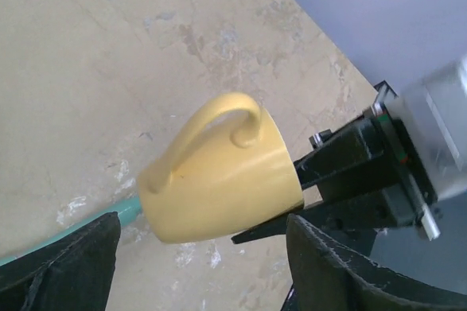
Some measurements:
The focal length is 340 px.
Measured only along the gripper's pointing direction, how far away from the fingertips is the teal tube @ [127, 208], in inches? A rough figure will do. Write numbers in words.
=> seven inches
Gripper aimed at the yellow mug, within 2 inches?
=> yep
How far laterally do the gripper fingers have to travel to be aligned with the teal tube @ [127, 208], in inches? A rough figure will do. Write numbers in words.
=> left: four inches
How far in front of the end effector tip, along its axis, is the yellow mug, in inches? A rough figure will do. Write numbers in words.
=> two inches
